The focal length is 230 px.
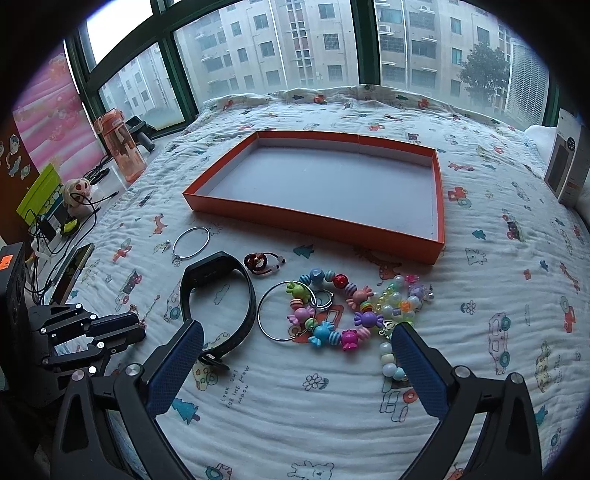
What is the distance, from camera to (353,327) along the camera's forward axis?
0.525 feet

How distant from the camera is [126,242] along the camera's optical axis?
0.277 m

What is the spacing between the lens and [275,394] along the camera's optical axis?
136 millimetres

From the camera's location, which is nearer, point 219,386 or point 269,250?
point 219,386

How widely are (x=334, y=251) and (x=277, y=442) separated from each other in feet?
0.548

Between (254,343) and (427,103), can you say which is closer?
(254,343)

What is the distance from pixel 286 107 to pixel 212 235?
453 millimetres

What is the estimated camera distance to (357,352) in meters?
0.147

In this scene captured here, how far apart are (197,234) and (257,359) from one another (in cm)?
17.0

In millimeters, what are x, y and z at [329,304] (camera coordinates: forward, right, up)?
(174, 26, -38)

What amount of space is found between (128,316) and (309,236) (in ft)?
0.661

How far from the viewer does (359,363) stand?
0.465 feet

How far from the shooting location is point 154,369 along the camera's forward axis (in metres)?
0.064

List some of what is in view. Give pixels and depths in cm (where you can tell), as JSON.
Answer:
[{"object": "candy-bead bracelet", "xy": [332, 314]}, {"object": "orange tray", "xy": [313, 220], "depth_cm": 20.3}, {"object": "black watch band", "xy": [221, 295]}]

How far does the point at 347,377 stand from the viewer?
5.39 inches

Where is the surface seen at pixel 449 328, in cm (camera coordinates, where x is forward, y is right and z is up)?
(14.2, 12.1, -5.7)

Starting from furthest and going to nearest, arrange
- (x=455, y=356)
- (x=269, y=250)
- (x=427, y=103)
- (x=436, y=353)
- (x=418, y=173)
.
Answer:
(x=427, y=103)
(x=418, y=173)
(x=269, y=250)
(x=455, y=356)
(x=436, y=353)

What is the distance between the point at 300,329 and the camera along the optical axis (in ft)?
0.543
